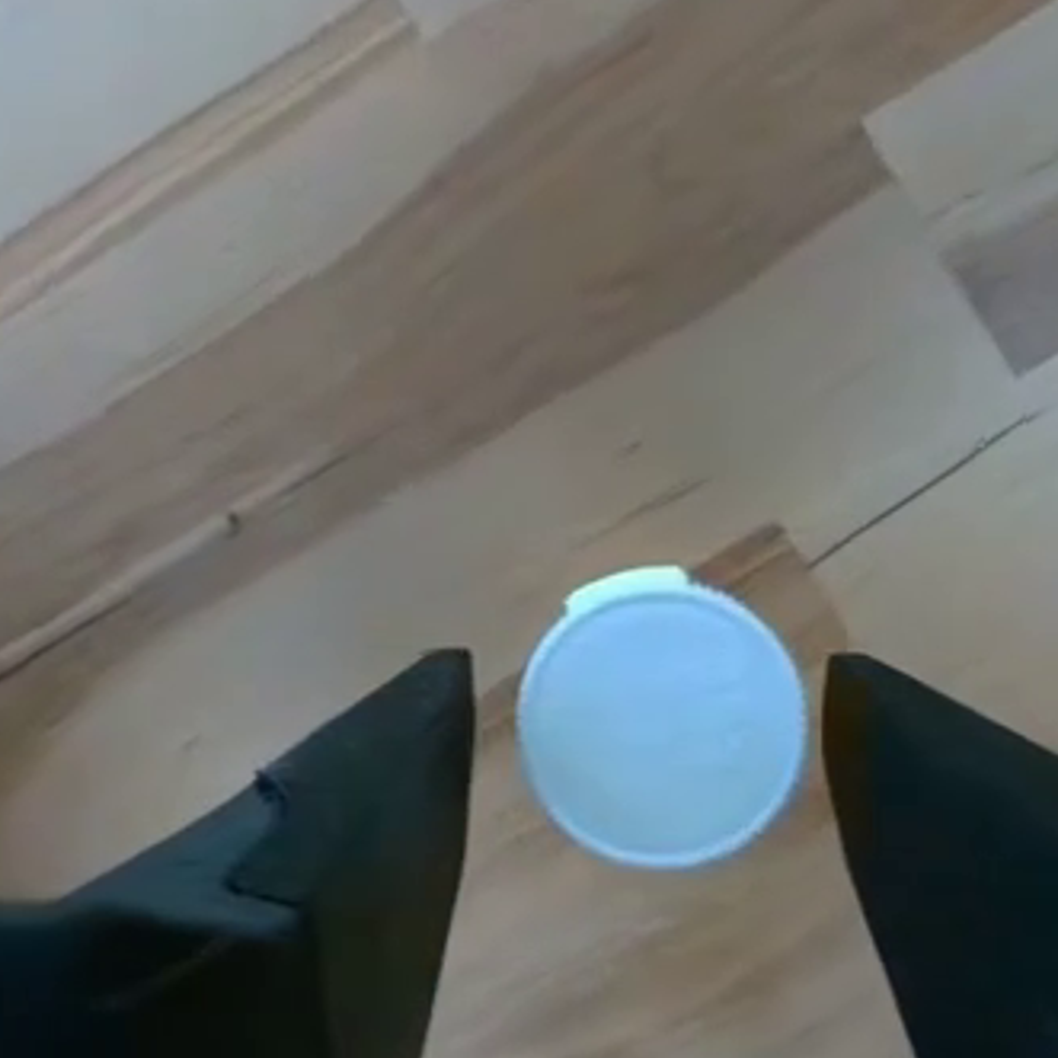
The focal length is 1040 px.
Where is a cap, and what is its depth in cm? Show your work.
Location: (663, 704)
Edge pixels: (592, 848), (733, 601)
Apparent size = √((733 − 592)² + (848 − 601)²) = 284 px
True size ≈ 2.9 cm
Depth = focal length × true size ÷ apparent size = 1040 × 2.9 ÷ 284 = 10.6 cm
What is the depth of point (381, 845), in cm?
6.8
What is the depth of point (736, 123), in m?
0.162
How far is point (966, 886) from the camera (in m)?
0.077
